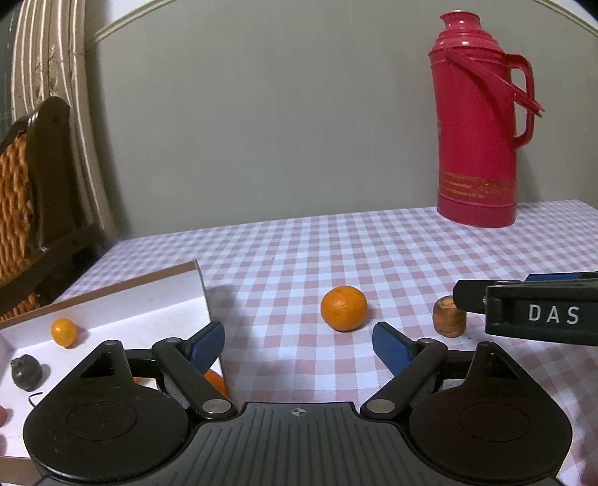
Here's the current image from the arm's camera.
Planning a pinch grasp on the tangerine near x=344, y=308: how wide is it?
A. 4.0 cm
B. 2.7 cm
A
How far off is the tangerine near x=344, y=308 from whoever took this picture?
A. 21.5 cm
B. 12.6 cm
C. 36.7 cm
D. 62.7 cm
A
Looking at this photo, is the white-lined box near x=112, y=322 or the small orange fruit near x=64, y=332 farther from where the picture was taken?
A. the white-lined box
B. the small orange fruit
A
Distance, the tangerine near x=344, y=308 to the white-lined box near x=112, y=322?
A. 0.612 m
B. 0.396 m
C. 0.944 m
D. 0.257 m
D
